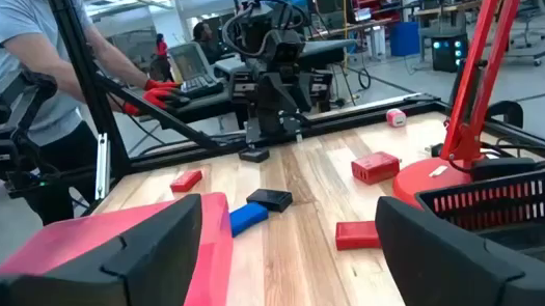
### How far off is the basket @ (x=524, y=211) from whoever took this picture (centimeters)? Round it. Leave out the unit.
35

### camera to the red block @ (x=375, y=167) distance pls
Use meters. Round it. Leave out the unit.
0.50

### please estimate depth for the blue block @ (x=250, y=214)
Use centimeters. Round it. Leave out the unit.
47

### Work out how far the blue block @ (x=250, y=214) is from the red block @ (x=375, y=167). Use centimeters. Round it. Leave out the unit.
20

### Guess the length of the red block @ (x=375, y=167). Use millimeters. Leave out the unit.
68

